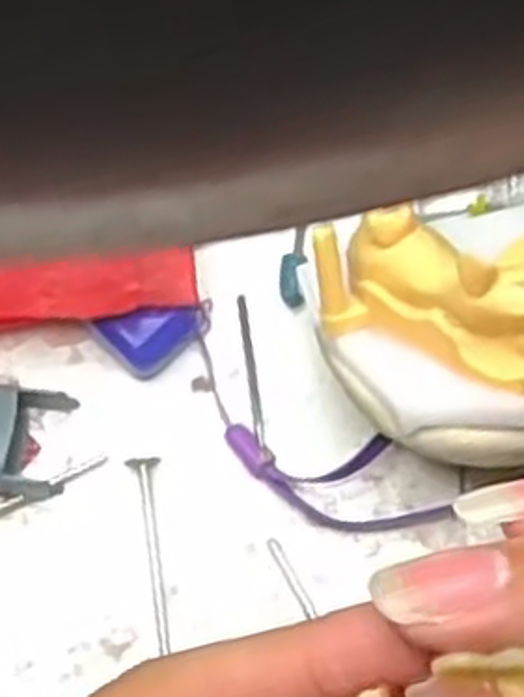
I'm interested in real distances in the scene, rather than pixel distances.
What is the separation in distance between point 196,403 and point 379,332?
54 mm

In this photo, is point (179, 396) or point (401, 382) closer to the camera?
point (401, 382)

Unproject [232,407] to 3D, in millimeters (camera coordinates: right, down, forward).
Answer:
(-7, 14, 284)

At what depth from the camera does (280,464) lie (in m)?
0.278

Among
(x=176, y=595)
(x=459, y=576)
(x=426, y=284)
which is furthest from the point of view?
(x=176, y=595)

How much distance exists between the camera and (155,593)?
0.269 m

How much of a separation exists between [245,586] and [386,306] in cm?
7.1

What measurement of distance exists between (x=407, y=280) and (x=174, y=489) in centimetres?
7.5

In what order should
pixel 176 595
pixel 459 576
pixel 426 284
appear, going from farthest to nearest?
pixel 176 595 > pixel 426 284 > pixel 459 576

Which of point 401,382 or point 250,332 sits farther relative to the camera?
point 250,332

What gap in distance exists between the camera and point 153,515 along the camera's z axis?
0.900 ft

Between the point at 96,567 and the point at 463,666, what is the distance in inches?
5.50

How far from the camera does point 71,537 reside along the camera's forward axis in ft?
0.899

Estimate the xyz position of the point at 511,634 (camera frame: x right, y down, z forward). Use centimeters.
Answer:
(3.0, 3.4, 14.4)

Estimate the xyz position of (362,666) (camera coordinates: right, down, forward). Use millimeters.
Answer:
(13, 41, 154)

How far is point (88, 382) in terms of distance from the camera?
288mm

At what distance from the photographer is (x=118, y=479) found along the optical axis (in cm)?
27.7

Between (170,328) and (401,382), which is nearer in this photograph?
(401,382)

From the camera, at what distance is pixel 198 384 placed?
0.286m

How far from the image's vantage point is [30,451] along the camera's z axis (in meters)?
0.281

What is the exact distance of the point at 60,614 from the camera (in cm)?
26.8

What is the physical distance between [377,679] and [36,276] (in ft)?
0.494

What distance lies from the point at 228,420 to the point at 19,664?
7.3 cm
